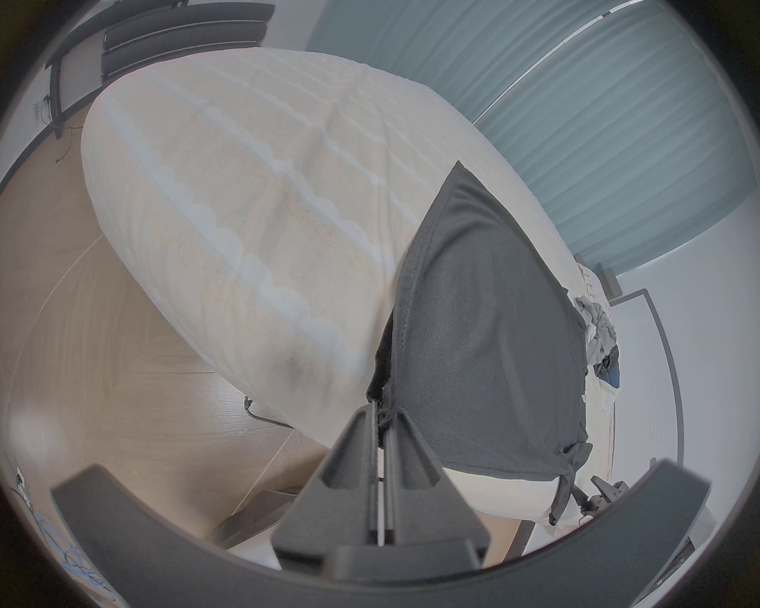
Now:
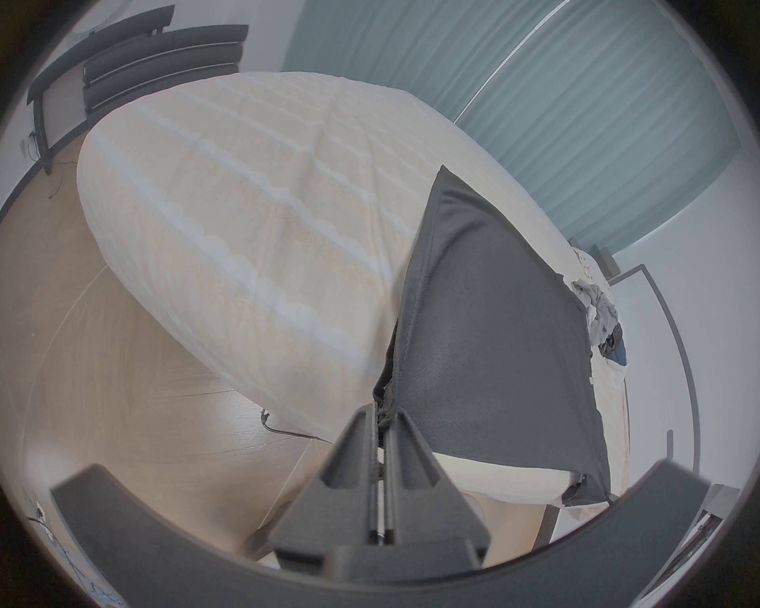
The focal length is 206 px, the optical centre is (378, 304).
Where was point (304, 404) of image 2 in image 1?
[282, 401]
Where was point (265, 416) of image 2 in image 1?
[248, 402]
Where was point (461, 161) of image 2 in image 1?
[477, 161]
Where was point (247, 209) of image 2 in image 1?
[243, 179]
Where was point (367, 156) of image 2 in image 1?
[380, 141]
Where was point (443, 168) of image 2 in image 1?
[458, 163]
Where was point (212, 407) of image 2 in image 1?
[196, 388]
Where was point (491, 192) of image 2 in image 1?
[504, 196]
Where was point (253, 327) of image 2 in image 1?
[233, 309]
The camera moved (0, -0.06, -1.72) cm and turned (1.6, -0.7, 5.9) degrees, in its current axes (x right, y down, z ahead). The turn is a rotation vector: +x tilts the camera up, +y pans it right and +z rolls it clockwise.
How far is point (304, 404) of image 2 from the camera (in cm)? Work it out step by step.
Match in image 1: (282, 401)
Lens distortion: too large to triangulate
Depth by eye ≈ 12.8 cm
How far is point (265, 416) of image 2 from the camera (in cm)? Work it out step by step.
Match in image 1: (248, 402)
Lens distortion: too large to triangulate
Depth by eye ≈ 40.8 cm
